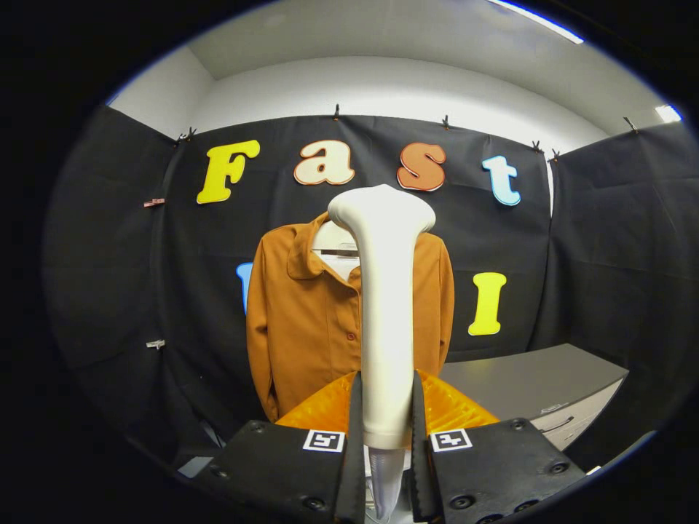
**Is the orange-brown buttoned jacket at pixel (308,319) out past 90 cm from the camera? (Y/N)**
N

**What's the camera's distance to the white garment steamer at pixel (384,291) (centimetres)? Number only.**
12.5

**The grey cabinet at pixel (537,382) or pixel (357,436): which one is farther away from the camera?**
grey cabinet at pixel (537,382)

